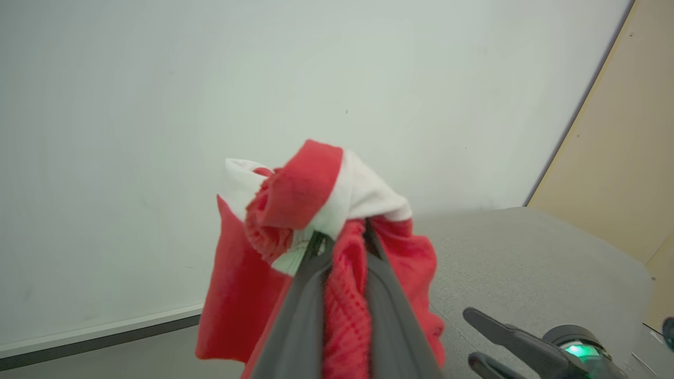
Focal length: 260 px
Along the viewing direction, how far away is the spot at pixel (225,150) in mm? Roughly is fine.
515 mm
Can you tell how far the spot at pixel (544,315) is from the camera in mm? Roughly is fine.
481 mm
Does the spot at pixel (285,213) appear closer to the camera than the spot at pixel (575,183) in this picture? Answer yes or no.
Yes
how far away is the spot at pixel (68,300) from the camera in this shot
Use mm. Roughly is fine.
480 mm
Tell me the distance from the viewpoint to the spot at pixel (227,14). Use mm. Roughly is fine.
419 mm
